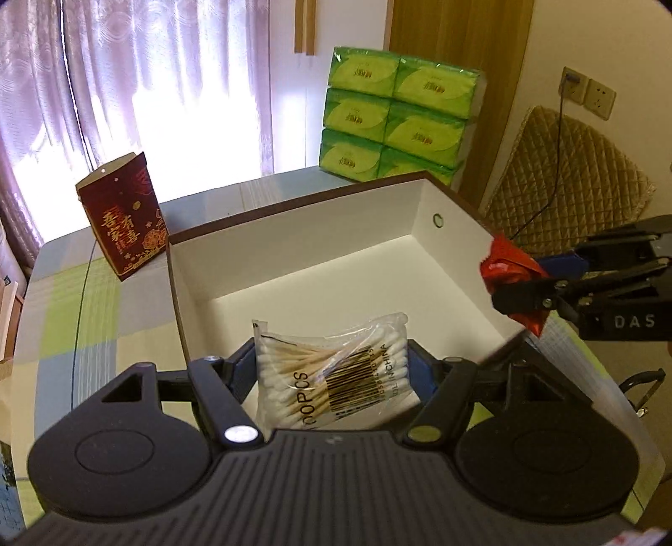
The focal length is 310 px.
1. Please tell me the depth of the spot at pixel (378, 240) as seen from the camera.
18.1in
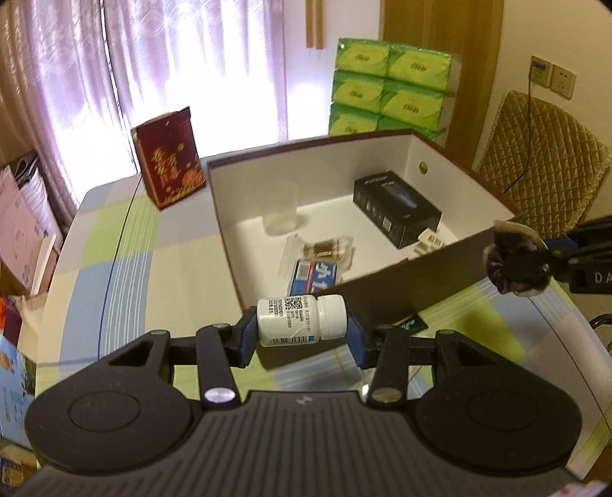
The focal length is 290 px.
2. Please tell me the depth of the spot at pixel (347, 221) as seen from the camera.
17.4in
